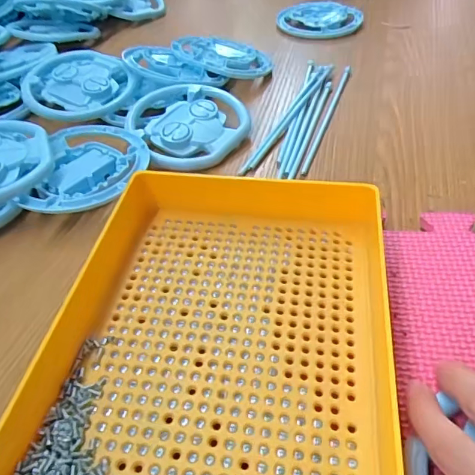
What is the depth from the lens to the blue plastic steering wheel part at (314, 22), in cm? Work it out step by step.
Edge pixels: (276, 20), (363, 20)
Actual size parallel to the image plane ≈ 10.9 cm
Apparent size = 363 − 276 = 87 px
Focal length ≈ 460 px
Distance = focal length × actual size / apparent size = 460 × 10.9 / 87 = 57.6 cm
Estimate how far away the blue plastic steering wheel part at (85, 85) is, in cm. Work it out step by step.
Edge pixels: (20, 90), (136, 82)
Actual size parallel to the image plane ≈ 11.0 cm
Apparent size = √((136 − 20)² + (90 − 82)²) = 116 px
Distance = focal length × actual size / apparent size = 460 × 11.0 / 116 = 43.6 cm
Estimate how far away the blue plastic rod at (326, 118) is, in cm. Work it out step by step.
Edge pixels: (349, 66), (301, 177)
Actual size parallel to the image plane ≈ 10.8 cm
Apparent size = √((349 − 301)² + (177 − 66)²) = 121 px
Distance = focal length × actual size / apparent size = 460 × 10.8 / 121 = 41.1 cm
